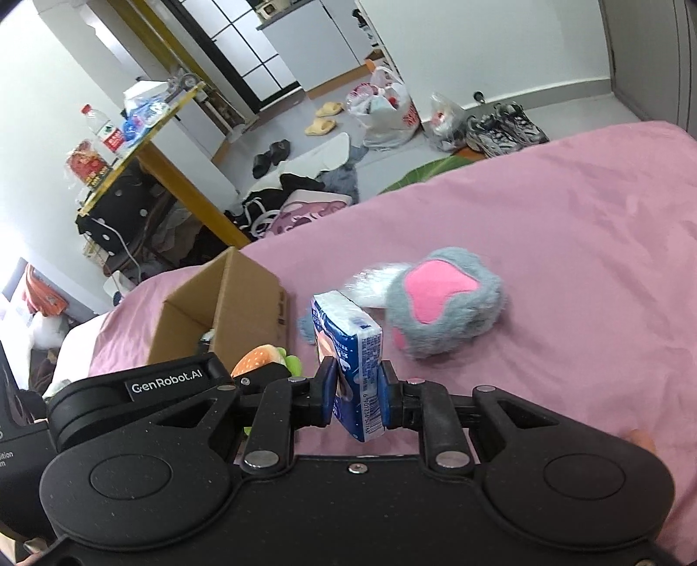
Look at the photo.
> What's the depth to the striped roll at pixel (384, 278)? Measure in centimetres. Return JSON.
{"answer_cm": null}
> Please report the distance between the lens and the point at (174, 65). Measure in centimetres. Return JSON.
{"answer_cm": 209.6}
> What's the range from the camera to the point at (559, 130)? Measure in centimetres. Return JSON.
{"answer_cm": 90.9}
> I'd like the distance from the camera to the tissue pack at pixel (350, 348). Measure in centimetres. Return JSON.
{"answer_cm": 12.2}
